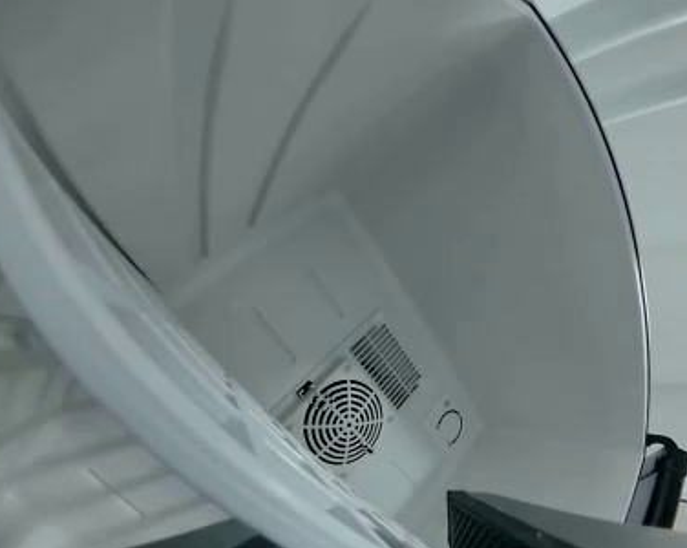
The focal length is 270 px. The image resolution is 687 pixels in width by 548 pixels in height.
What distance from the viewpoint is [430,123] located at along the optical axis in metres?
0.17

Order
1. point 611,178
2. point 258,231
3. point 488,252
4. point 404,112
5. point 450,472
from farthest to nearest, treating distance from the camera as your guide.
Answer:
point 450,472
point 258,231
point 488,252
point 404,112
point 611,178

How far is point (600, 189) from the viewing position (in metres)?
0.12

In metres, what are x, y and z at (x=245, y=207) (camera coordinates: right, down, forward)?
(-0.056, -0.040, 0.164)

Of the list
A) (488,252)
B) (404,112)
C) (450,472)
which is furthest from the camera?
(450,472)

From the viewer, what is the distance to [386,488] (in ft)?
0.74

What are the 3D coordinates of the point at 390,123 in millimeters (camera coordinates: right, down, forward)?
(27, -98, 175)

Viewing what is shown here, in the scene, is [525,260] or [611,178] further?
[525,260]

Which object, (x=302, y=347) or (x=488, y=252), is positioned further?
(x=302, y=347)

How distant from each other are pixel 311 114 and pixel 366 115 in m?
0.05

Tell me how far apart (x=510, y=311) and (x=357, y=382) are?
0.15 meters

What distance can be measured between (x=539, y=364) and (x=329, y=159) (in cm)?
23.6

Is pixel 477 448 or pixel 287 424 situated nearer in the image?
pixel 287 424

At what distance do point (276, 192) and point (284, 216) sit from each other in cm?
6.1

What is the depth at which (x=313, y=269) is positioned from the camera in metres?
0.25

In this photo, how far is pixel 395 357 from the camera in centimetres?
26.7

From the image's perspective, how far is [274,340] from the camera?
220 millimetres

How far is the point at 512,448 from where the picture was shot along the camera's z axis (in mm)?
239

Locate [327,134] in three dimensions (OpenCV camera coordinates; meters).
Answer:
(-0.009, -0.072, 0.144)

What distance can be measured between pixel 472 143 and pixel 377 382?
0.21 metres

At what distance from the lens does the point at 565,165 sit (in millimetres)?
125

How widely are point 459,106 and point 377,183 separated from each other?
9.4cm

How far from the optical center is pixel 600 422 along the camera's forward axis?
164mm
